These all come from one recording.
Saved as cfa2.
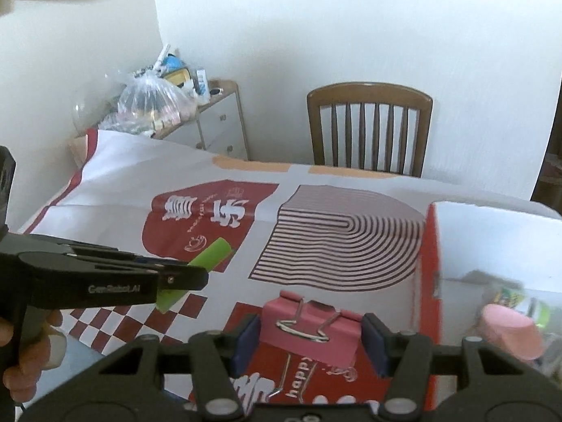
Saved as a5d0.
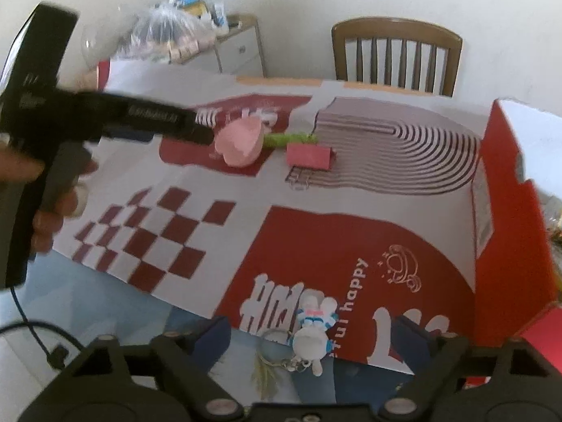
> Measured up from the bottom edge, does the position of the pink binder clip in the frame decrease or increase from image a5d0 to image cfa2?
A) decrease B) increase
A) decrease
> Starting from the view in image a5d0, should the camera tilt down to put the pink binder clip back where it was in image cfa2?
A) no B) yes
A) no
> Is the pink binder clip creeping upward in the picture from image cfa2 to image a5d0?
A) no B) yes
B) yes
